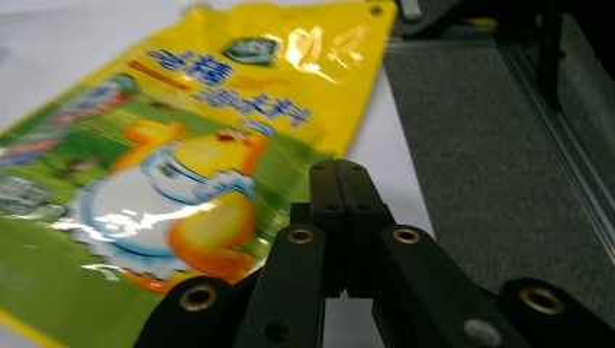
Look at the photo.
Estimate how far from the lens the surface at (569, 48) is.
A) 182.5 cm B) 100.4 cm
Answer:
B) 100.4 cm
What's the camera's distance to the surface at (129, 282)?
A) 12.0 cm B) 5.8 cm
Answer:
A) 12.0 cm
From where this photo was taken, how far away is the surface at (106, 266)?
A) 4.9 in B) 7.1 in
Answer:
A) 4.9 in
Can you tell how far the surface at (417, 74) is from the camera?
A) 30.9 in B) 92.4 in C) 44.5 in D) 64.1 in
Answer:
C) 44.5 in
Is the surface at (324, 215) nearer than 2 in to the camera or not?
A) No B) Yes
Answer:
A) No
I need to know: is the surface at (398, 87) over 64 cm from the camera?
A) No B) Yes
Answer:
B) Yes
